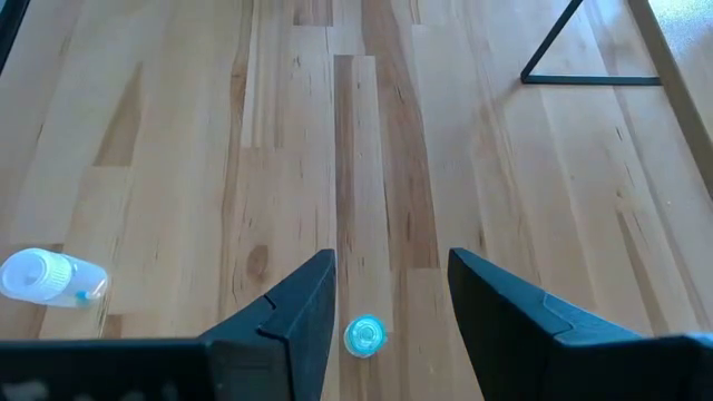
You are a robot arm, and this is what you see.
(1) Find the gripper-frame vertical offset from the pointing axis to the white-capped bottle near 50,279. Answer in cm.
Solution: 7.1 down
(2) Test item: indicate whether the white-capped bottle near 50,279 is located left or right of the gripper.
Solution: left
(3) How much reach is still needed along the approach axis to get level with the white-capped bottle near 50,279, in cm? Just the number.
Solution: 10.0
